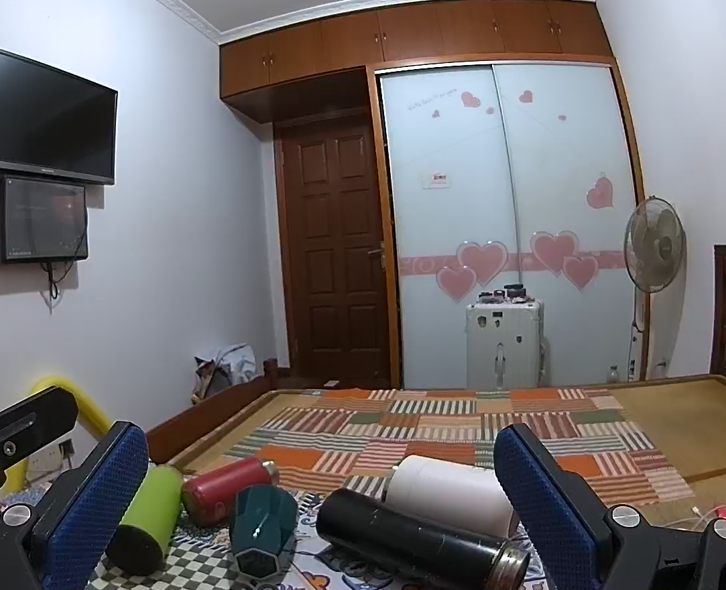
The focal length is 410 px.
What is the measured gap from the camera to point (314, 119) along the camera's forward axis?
3.018m

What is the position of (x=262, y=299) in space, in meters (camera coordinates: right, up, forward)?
(-0.744, -0.030, 3.020)

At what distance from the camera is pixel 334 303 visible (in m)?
3.086

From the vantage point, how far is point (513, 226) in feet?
7.213

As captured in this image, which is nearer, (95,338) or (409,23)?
(95,338)

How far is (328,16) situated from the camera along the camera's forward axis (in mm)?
2248

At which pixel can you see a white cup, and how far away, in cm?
(448, 493), 36.5 cm

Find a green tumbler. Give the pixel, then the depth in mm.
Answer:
(147, 516), 338 mm

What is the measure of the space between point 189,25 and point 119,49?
77.2cm

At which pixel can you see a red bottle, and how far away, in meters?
(224, 489), 0.435 meters

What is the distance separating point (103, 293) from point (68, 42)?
3.726 feet

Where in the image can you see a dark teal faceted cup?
(261, 529)

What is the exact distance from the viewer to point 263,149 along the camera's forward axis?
3113mm

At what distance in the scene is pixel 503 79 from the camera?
6.944 feet

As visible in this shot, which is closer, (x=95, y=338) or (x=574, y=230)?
(x=95, y=338)

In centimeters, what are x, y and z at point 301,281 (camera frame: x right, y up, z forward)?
(-46.8, 10.6, 313.9)

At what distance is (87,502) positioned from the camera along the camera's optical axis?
7.0 centimetres

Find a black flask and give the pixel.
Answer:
[418, 540]

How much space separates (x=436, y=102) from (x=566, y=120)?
781 millimetres

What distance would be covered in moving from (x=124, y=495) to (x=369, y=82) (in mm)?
2562

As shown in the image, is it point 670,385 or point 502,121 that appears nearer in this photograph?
point 670,385

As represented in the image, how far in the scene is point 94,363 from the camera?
1.400 metres
